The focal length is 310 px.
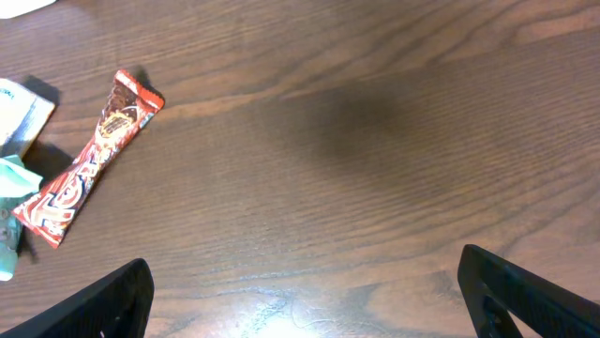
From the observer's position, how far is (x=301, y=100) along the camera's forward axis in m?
0.294

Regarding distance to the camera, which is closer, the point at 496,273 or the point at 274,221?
the point at 496,273

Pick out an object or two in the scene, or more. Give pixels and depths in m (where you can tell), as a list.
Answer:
- bar (89, 169): 0.286 m
- teal wrapper (9, 207)

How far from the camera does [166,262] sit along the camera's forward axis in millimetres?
278

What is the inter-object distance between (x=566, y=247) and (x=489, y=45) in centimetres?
18.6

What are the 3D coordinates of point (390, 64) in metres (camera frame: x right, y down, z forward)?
(0.089, -0.099, 0.291)

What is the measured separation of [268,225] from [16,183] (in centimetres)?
23.5

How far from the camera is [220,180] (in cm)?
28.8

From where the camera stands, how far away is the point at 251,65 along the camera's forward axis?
1.012 ft

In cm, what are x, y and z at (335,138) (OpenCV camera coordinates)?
(3.5, -2.7, 28.2)

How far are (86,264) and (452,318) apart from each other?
32.9 centimetres

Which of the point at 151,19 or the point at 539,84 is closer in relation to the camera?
the point at 539,84

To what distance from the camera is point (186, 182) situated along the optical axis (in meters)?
0.292

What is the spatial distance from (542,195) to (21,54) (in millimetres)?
553

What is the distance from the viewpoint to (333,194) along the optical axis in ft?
0.892

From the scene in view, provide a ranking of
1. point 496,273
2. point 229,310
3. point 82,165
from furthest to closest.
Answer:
point 82,165
point 229,310
point 496,273

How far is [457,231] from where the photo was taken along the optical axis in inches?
9.97

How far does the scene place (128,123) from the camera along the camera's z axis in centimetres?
29.1
